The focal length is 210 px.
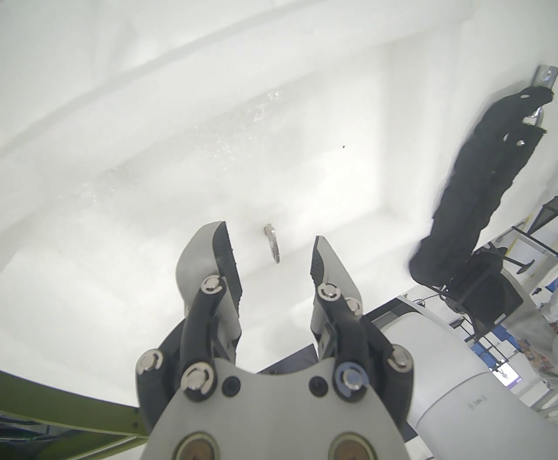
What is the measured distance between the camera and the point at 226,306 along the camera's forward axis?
8.8 cm

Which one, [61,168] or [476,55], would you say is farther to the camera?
[476,55]

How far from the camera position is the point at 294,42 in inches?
4.15

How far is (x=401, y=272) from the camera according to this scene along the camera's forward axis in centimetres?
30.7

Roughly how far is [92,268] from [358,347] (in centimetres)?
17.3

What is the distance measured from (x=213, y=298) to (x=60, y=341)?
20.3 centimetres

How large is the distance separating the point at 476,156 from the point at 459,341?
0.49m

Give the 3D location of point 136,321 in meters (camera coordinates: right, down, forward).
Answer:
(-0.130, 0.077, 0.189)

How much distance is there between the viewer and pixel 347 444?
0.150 ft

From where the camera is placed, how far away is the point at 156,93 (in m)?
0.10

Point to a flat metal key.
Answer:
(273, 245)

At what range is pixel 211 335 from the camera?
73mm

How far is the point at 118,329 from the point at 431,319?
0.66 meters

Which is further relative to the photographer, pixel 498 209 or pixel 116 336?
pixel 498 209

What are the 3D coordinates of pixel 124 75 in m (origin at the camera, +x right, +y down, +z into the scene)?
(-0.071, -0.077, 0.091)

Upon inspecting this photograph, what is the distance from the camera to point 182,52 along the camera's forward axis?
9.4cm

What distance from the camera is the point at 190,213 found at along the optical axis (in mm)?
142

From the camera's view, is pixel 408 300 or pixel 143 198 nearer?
pixel 143 198
